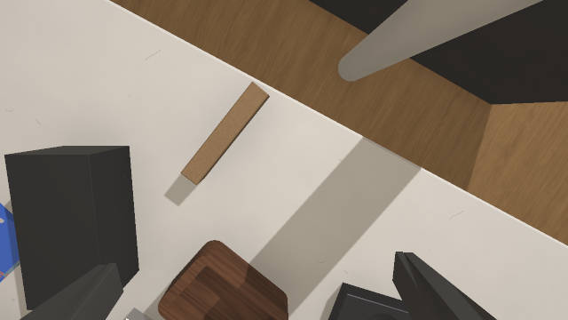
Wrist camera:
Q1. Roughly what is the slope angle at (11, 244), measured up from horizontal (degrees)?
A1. About 11 degrees.

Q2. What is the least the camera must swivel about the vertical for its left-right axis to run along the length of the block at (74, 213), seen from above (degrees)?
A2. About 90 degrees.

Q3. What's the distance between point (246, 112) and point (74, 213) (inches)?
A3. About 5.2 inches.

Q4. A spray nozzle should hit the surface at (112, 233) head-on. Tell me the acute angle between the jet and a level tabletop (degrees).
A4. About 0 degrees.

